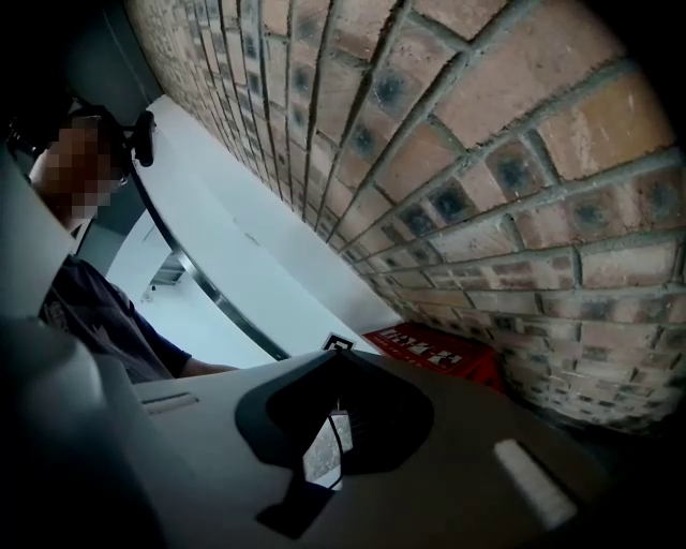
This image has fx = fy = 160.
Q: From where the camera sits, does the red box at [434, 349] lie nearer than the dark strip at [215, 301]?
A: Yes
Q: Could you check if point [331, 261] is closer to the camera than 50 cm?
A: No
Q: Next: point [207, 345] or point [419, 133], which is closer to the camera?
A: Point [419, 133]
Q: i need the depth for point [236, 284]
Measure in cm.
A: ~68.9 cm
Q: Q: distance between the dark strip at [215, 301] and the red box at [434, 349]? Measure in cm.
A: ~90.5 cm
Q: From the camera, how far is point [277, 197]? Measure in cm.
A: ~59.1 cm
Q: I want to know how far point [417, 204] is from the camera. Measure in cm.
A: ~19.1 cm
